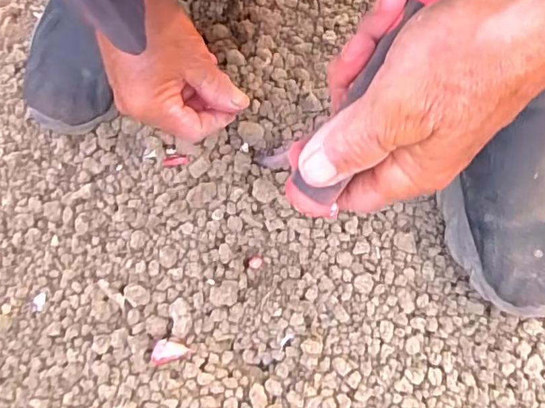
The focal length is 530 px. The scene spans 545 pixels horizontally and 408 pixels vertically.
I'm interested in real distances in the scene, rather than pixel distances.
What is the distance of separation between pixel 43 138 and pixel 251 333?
24.3 centimetres

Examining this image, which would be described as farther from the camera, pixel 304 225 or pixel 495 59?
pixel 304 225

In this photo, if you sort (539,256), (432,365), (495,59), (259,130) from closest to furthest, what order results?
(495,59) → (539,256) → (432,365) → (259,130)

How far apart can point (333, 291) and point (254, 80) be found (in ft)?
0.64

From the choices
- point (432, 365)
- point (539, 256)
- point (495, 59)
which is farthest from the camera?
point (432, 365)

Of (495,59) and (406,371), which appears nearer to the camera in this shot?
(495,59)

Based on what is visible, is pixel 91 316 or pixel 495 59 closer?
pixel 495 59

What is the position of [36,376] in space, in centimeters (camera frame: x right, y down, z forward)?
(-17.9, 13.0, 42.4)

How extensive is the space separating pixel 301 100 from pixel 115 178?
0.568 ft

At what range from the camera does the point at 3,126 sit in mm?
465

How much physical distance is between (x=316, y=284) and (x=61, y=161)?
23.9 centimetres

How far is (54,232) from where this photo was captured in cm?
44.6

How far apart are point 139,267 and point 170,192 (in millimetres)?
66

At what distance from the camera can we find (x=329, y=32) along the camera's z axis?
0.48 meters

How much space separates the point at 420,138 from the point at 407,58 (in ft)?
0.10

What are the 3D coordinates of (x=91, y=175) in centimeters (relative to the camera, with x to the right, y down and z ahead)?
(-15.2, -2.5, 45.6)

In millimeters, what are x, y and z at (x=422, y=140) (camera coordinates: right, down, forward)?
(57, -24, 196)

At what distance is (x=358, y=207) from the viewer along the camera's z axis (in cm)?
24.7

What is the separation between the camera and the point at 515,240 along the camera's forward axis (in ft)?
1.23

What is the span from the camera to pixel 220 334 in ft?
1.39

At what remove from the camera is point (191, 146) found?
17.80 inches

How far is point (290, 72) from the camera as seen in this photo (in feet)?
1.55

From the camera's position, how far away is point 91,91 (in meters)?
0.43
